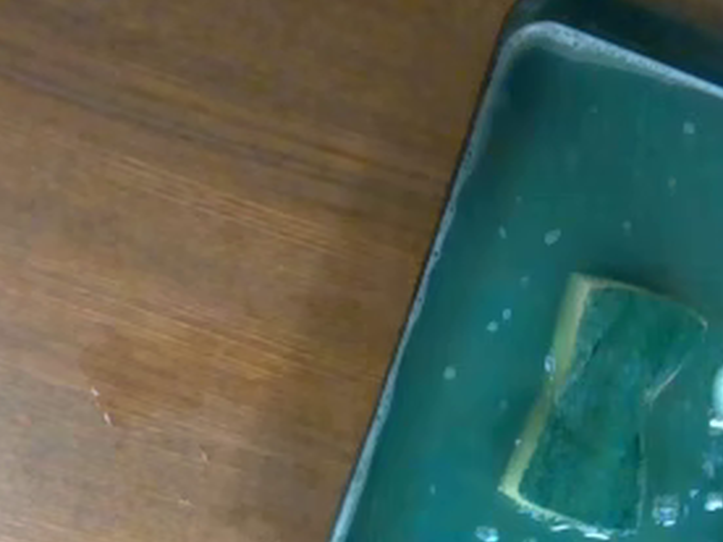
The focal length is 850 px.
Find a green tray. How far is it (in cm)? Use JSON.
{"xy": [430, 511], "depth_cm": 34.6}
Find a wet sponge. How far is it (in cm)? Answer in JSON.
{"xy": [603, 401], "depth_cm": 33.3}
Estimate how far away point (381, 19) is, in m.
0.336
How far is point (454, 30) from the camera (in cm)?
33.9
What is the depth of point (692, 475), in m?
0.353
